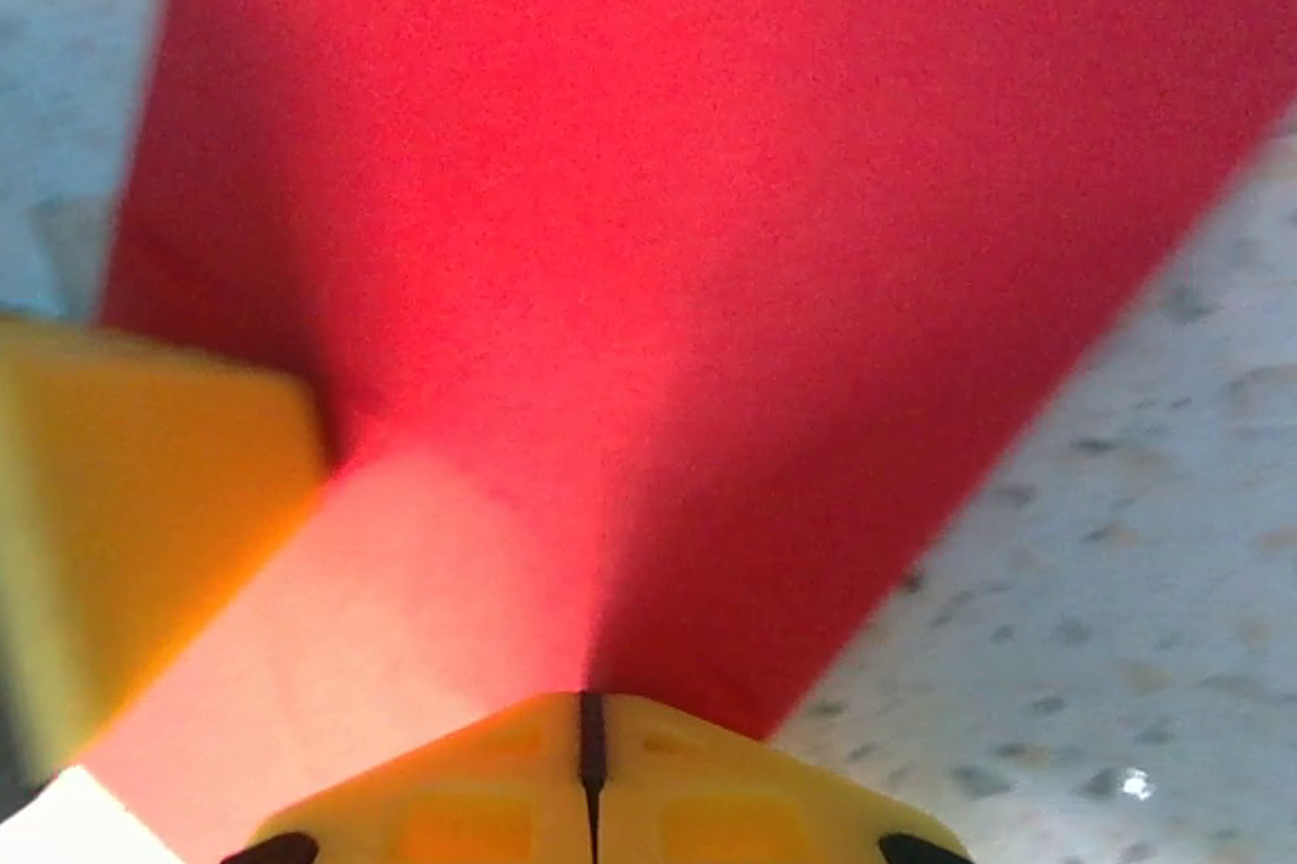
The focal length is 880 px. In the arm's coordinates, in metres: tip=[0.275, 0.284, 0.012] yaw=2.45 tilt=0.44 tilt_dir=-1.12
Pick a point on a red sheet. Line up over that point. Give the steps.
Red sheet: at (676, 214)
Spot straight below the gripper: (607, 723)
Offset right in the image ≈ 0.007 m
Offset up in the image ≈ 0.054 m
Image right, in the arm's axes = (cos(yaw), sin(yaw)) = (cos(2.45), sin(2.45)) = (-0.770, 0.638)
Image up, in the arm's axes = (-sin(yaw), cos(yaw)) = (-0.638, -0.770)
Move = offset right × image right + offset up × image up = 0.007 × (-0.770, 0.638) + 0.054 × (-0.638, -0.770) = (-0.040, -0.037) m
Goal = tip + move = (0.275, 0.284) + (-0.040, -0.037) = (0.235, 0.247) m
Distance to move = √((-0.040)² + (-0.037)²) = 0.054 m
Lined up before the move (within 0.02 m)? 0.054 ≥ 0.02, so no
